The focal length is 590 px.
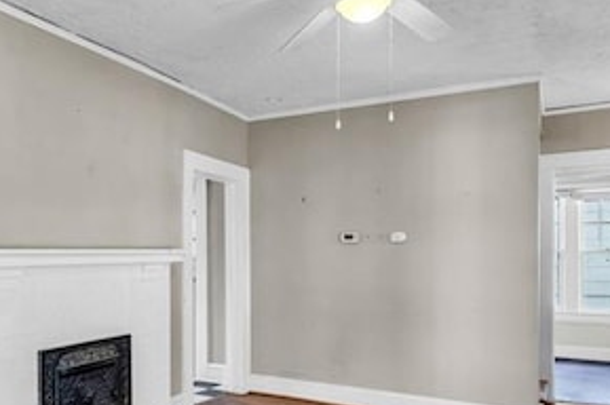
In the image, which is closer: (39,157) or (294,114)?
(39,157)

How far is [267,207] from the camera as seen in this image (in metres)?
5.73

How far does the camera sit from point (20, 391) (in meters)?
2.88

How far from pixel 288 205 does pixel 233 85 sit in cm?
136

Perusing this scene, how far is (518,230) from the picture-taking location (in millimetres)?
4893

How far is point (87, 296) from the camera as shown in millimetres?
3423

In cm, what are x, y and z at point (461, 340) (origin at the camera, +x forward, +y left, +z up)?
(496, -119, -112)

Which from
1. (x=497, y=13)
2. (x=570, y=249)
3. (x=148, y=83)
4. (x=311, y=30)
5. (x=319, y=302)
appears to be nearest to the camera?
(x=311, y=30)

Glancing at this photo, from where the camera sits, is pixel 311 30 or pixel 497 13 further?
pixel 497 13

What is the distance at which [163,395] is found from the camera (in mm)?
4119

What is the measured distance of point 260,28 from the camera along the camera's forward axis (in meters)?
3.63

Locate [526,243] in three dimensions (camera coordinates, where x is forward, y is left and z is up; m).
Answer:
(4.87, -1.60, -0.34)

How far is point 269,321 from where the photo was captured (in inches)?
221

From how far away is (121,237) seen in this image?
3.95m

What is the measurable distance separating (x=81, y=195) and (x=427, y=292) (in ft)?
9.68

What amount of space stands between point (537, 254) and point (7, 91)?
3900 mm

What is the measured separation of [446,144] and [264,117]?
166 centimetres

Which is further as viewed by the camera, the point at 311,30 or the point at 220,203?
the point at 220,203

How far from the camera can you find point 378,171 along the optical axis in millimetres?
5369

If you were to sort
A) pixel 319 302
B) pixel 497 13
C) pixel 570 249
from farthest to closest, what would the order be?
pixel 570 249 > pixel 319 302 > pixel 497 13

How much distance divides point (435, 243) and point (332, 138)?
1.30 m

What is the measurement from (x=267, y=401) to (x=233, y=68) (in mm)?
2903

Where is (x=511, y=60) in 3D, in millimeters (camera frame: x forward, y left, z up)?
(4491, -1335, 937)
